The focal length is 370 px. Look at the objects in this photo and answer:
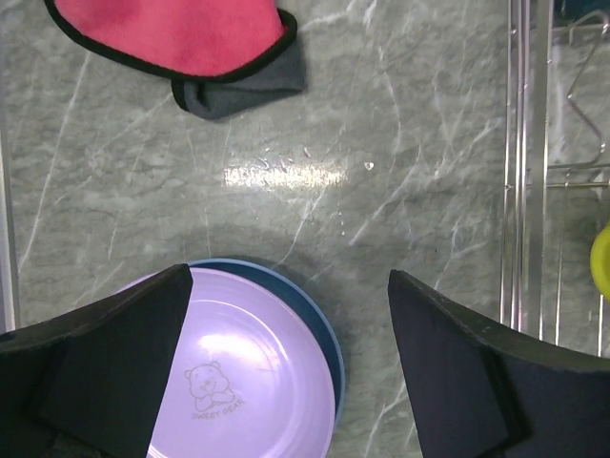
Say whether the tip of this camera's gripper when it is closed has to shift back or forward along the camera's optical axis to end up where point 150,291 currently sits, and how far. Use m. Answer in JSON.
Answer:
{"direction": "back", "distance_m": 0.037}

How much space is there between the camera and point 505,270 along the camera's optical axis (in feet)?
0.990

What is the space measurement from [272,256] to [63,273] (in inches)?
7.85

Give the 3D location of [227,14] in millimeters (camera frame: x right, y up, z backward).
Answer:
(-58, 164, -281)

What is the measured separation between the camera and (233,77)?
27.2 centimetres

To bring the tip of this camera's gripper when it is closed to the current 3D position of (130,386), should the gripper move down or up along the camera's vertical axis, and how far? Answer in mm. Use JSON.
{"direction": "down", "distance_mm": 24}

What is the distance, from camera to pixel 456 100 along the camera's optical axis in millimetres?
293

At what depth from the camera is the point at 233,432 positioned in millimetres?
293

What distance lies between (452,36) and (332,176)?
14.2 centimetres

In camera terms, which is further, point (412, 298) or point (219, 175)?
point (219, 175)

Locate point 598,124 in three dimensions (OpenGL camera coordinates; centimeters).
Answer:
(22.6, 8.2, -28.3)

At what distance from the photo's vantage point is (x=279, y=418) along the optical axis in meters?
0.288

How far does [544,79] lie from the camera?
0.935 ft

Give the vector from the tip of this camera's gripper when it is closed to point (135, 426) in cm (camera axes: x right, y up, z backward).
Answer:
(-4.1, -3.7, 4.5)

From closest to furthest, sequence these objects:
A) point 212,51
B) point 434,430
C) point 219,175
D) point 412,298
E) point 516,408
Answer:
point 516,408, point 434,430, point 412,298, point 212,51, point 219,175

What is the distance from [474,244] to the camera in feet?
0.993

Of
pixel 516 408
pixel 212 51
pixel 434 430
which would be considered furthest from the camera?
pixel 212 51

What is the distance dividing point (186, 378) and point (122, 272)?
0.380 ft

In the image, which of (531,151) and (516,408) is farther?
(531,151)

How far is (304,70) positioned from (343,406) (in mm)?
290

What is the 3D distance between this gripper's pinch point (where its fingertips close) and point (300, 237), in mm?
168

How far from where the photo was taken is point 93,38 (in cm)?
28.5

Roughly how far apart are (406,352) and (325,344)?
176 millimetres

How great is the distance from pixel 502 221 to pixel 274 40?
0.228 meters

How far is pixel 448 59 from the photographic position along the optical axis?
29.0 centimetres

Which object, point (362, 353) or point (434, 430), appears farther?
point (362, 353)

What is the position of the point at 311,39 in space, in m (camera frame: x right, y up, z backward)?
(0.006, 0.155, -0.300)
